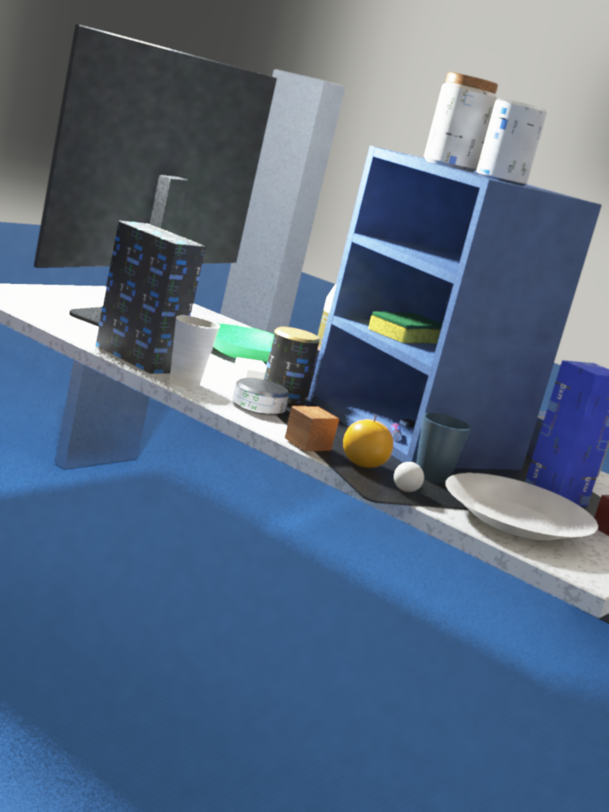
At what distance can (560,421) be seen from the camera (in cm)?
159.4

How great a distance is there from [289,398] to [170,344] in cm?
20.8

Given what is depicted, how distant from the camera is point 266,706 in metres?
2.10

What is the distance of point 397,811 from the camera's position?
6.164 feet

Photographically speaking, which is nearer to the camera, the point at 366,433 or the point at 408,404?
the point at 366,433

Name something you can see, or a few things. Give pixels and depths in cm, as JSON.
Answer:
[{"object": "sponge", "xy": [406, 327], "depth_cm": 170.1}, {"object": "cup", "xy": [192, 350], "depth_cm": 173.0}]

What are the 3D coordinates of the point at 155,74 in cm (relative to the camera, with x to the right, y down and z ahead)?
(-25.1, -56.1, 189.5)

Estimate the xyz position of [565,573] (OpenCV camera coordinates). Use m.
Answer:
(0.316, 0.203, 1.357)

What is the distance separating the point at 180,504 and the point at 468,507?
162.0 cm

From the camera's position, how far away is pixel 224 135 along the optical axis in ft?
7.01

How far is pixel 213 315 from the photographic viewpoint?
2329 millimetres

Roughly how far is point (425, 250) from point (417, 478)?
17.66 inches

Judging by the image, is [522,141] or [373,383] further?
[373,383]

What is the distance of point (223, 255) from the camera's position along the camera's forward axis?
2.27 meters

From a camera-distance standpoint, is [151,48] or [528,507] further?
[151,48]

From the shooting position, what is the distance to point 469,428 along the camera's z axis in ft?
5.14

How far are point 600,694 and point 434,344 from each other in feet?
3.67

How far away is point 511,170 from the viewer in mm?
1577
